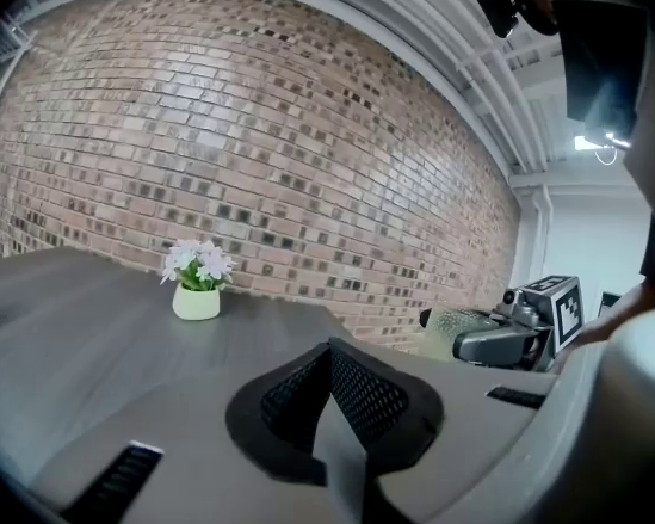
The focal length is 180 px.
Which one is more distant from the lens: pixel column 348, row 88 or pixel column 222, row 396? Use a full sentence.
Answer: Of pixel column 348, row 88 and pixel column 222, row 396, the camera is farther from pixel column 348, row 88.
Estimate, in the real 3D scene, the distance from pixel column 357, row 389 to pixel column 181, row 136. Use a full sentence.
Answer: distance from pixel column 357, row 389 to pixel column 181, row 136 is roughly 845 millimeters
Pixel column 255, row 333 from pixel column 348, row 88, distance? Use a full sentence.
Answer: The distance from pixel column 255, row 333 to pixel column 348, row 88 is 1090 millimeters.
